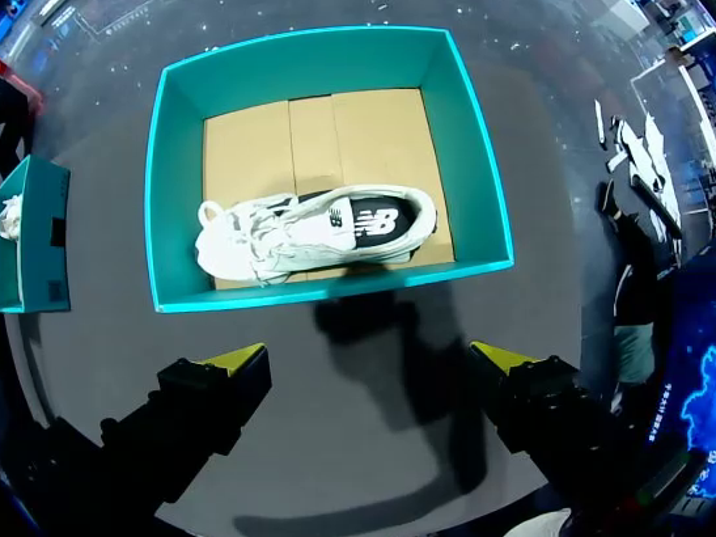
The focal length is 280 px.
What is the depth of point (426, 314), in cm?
38.4
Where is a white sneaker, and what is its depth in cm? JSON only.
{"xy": [267, 239], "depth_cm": 28.0}
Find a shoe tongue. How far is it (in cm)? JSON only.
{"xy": [329, 228], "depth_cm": 27.1}
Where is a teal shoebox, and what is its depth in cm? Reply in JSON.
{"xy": [303, 64], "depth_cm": 30.1}
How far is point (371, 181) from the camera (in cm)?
38.2
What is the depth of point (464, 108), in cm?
28.3
